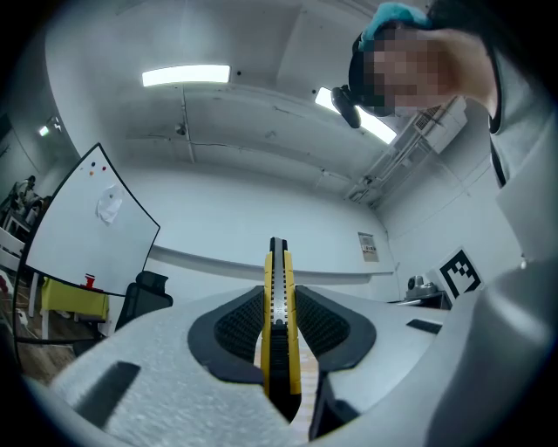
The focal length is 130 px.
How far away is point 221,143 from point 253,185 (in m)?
0.848

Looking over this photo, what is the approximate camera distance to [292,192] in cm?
226.5

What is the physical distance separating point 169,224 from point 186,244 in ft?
1.276

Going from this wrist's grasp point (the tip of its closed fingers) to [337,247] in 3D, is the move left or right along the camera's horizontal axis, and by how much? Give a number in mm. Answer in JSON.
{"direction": "right", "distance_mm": 915}

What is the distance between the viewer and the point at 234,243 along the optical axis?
1558 mm

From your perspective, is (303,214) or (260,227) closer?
(260,227)

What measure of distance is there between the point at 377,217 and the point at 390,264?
1.094 meters

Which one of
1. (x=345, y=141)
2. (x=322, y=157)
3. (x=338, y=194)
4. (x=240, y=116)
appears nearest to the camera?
(x=240, y=116)

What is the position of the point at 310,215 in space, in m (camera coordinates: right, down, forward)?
(0.532, -0.103, 2.102)

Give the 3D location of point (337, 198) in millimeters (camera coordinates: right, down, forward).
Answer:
(1224, -471, 2541)

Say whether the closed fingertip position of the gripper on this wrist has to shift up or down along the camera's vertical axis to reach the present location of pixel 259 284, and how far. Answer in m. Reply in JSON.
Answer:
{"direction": "down", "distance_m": 0.717}

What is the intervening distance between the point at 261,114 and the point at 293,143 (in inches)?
27.24

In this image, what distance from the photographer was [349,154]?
2044mm

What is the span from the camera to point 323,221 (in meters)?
2.105

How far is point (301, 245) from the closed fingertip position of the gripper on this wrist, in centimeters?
170.9

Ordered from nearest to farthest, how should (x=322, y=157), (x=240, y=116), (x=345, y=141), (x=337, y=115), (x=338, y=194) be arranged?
(x=337, y=115) → (x=240, y=116) → (x=345, y=141) → (x=322, y=157) → (x=338, y=194)

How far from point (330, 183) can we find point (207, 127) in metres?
2.438

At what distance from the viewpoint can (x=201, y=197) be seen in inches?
69.22

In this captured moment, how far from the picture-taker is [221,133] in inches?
73.60

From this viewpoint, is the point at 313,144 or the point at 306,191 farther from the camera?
the point at 306,191

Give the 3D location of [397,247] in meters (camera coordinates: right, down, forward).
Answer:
(2.342, 0.512, 2.048)

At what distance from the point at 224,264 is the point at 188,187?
131.5 centimetres

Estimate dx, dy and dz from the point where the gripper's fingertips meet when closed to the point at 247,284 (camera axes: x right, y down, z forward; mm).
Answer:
(-382, 705, 1373)

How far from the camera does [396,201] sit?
2193 mm

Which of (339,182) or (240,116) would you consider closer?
(240,116)

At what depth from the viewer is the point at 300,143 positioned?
200.3cm

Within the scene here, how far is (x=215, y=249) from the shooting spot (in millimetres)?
1459
